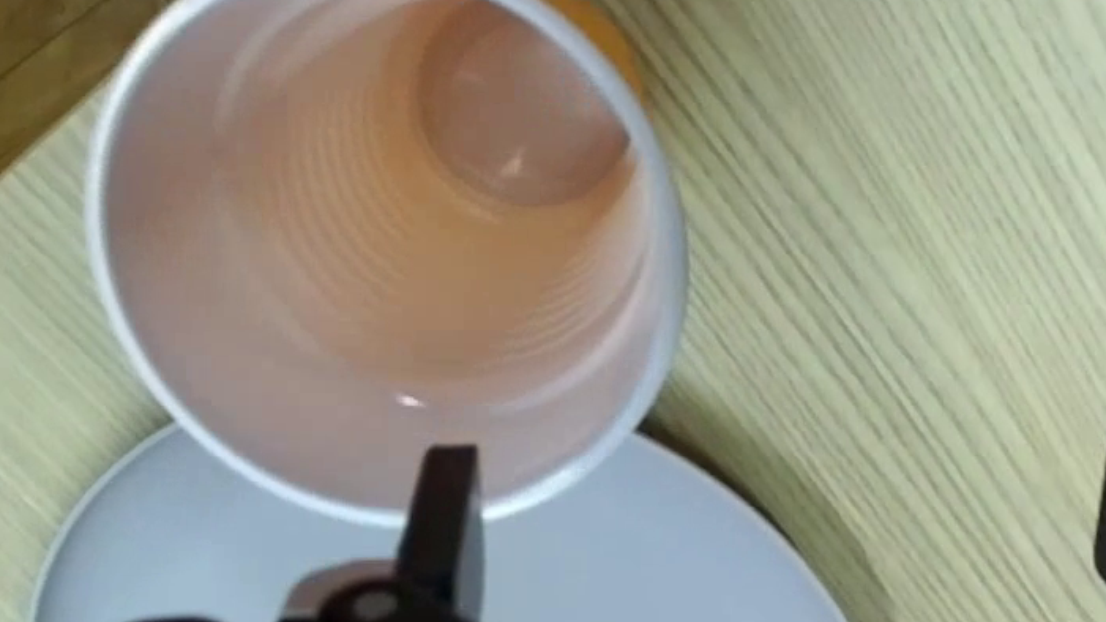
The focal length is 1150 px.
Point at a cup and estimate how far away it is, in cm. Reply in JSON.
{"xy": [385, 220], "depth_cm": 25.1}
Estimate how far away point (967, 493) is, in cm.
30.4
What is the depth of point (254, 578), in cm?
34.5
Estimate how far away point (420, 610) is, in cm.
11.0
